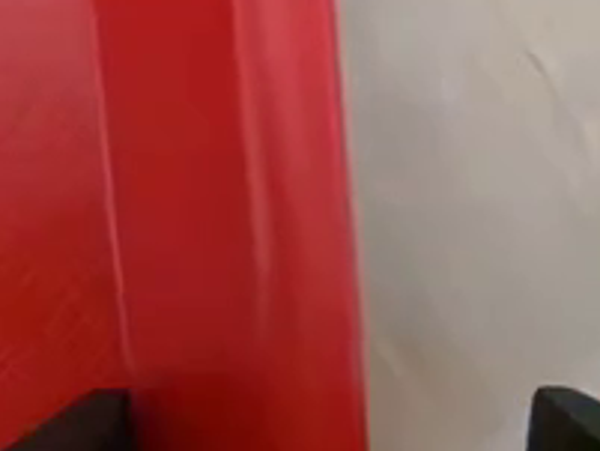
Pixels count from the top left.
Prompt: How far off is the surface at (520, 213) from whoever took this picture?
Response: Roughly 114 millimeters.

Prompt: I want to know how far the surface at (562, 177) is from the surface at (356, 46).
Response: Roughly 29 millimeters.

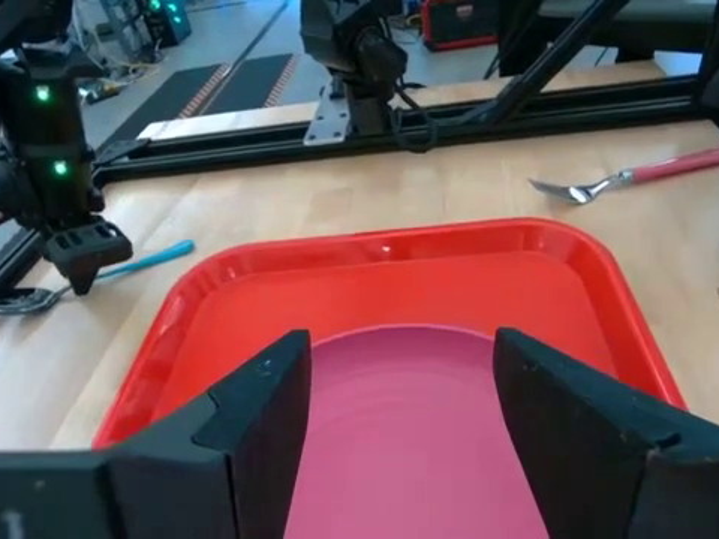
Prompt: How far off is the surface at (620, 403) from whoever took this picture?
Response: Roughly 70 millimeters.

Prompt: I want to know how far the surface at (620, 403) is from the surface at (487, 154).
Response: Roughly 490 millimeters.

